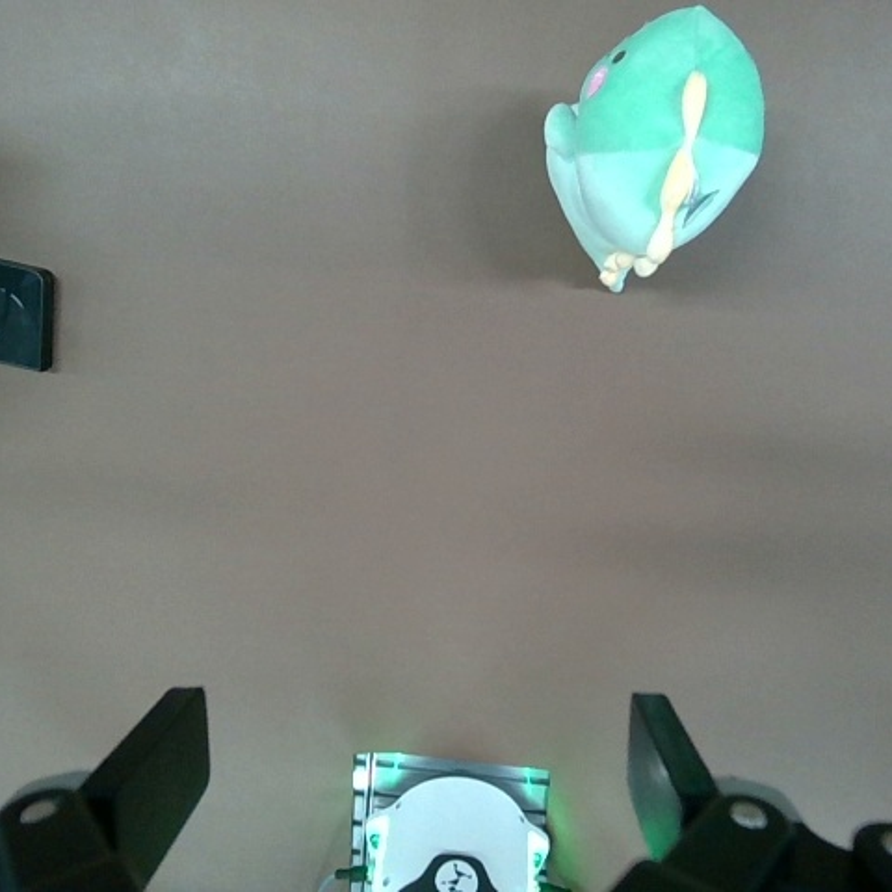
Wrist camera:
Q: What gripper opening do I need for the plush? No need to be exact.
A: Side to side, the width of the plush is about 11 cm.
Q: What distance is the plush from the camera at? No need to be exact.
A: From the lens, the plush is about 37 cm away.
